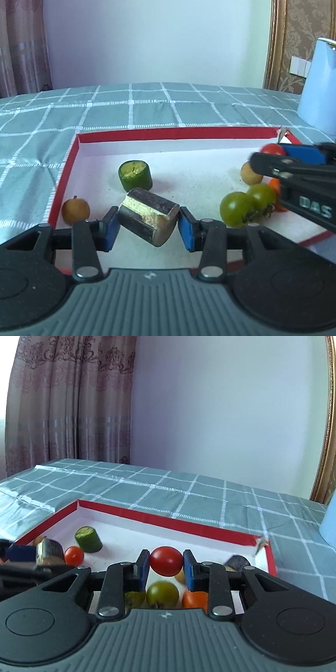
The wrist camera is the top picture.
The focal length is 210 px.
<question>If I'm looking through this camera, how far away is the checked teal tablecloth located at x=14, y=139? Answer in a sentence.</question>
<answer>Its depth is about 302 mm.</answer>
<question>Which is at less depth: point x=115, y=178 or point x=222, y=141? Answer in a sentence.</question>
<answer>The closer one is point x=115, y=178.</answer>
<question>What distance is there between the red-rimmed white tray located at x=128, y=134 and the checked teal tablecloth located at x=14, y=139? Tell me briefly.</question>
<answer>Roughly 221 mm.</answer>
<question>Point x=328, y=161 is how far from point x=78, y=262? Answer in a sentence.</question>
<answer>They're about 183 mm apart.</answer>
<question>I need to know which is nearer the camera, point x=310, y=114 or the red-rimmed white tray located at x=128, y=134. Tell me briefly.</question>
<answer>Looks like the red-rimmed white tray located at x=128, y=134.</answer>
